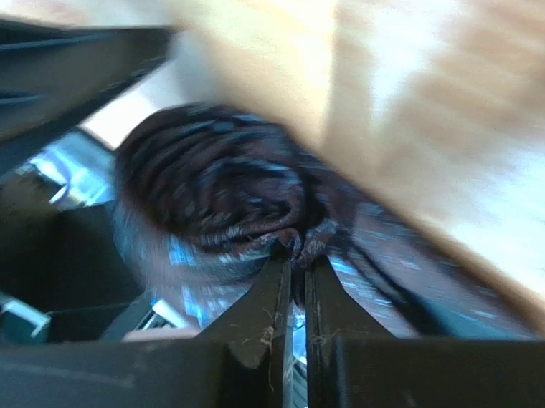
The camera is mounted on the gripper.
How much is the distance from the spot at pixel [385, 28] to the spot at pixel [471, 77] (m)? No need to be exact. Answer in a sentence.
The spot at pixel [471, 77] lies at a distance from the spot at pixel [385, 28] of about 0.02 m.
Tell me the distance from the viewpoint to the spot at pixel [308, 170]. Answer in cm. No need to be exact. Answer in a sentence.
The spot at pixel [308, 170] is at a depth of 14 cm.
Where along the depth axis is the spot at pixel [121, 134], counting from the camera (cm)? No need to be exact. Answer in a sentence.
In camera coordinates, the spot at pixel [121, 134] has a depth of 30 cm.
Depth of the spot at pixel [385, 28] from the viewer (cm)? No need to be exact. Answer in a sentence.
From the viewpoint of this photo, the spot at pixel [385, 28] is 8 cm away.
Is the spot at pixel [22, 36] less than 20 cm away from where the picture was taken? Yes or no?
Yes
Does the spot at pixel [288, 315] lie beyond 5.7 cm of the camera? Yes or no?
Yes
